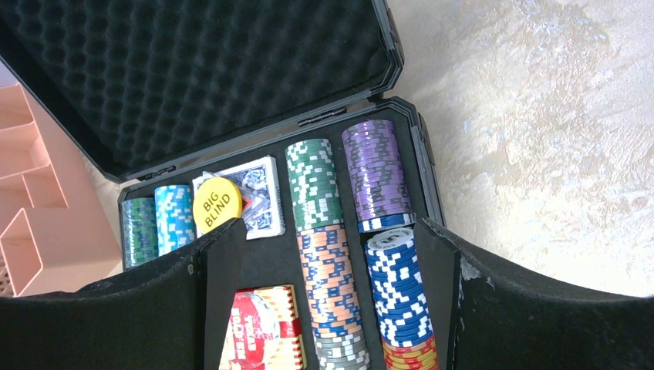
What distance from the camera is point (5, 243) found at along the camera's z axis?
0.397 metres

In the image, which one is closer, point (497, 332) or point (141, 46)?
point (497, 332)

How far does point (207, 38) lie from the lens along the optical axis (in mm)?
272

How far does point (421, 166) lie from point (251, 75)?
15.9cm

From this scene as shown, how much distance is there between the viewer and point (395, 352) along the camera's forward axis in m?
0.220

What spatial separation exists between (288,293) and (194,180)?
0.462 ft

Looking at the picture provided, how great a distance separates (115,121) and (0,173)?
25.7 cm

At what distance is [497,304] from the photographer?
7.7 cm

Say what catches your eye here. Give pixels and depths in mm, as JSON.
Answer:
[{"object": "blue card deck", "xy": [263, 193], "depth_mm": 279}, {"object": "yellow BIG BLIND button", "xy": [214, 202], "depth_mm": 279}, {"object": "red deck", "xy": [258, 331], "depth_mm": 266}]

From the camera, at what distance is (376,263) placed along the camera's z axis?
228 millimetres

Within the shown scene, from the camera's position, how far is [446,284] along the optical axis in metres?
0.110

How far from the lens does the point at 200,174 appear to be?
1.046ft

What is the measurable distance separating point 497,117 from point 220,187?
0.755ft

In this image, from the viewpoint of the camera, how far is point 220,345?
4.60 inches

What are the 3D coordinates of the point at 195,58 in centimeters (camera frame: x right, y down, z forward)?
(-11.8, -11.3, 28.4)

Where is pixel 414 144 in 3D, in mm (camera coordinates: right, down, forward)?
(57, -32, 236)

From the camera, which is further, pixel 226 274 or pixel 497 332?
pixel 226 274
